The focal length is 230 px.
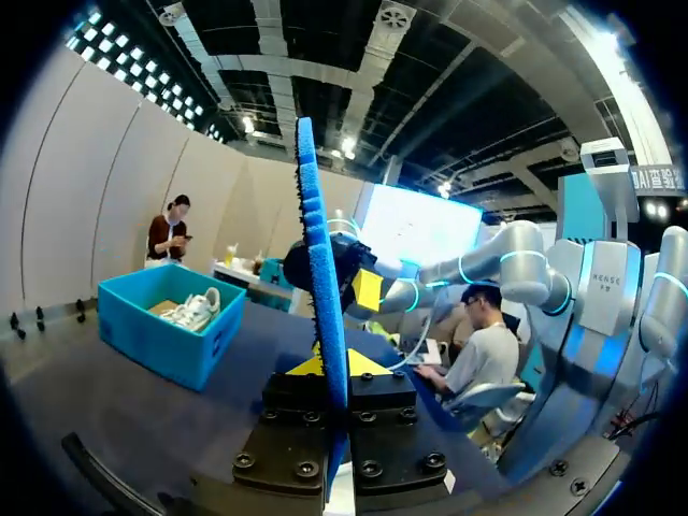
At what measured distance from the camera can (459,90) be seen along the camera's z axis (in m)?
2.611

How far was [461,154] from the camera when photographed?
14.100 ft

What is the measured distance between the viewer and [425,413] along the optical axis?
497 mm

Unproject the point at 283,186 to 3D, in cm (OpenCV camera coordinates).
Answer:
(-65.8, -85.6, 238.6)

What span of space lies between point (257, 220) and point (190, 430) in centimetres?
243.7

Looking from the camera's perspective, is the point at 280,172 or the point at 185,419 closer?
the point at 185,419

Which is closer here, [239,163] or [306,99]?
[239,163]

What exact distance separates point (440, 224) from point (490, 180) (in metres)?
4.528

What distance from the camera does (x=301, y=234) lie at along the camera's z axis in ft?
7.926

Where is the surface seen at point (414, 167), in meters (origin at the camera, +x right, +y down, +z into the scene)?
(1.966, -2.614, 5.593)

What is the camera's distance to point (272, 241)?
2.445m

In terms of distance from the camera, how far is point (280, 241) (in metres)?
2.438

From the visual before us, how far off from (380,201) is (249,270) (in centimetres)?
134.0

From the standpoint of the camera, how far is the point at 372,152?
563.8 cm

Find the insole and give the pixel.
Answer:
(320, 258)

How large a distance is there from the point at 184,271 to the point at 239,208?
2043mm

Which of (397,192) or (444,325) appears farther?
(397,192)

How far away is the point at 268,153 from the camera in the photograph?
5.815 metres
